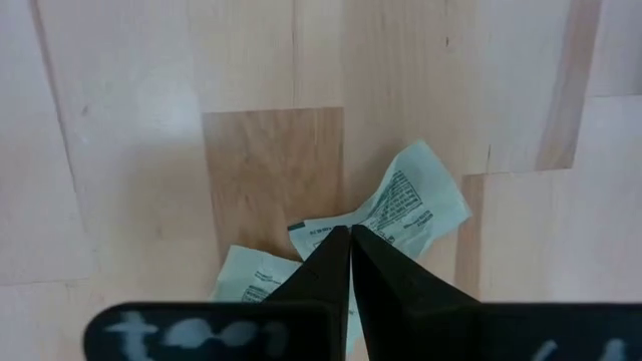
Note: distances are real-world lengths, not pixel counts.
Now find how far pixel (175, 191) is from pixel (124, 66). 4.1cm
At what distance from the camera does pixel (155, 114) appear? 10.3cm
What depth does the camera see pixel (179, 57) at? 10.0cm
How far back from the lens is pixel (124, 66)? 9.8cm
Please determine how far apart pixel (147, 229) and pixel (179, 57) are. 5.9cm
Give me the depth of pixel (175, 191). 11.0cm
Give me the range from the camera to pixel (362, 80). 10.8cm
How far does the camera sit from pixel (71, 247)? 11.1cm
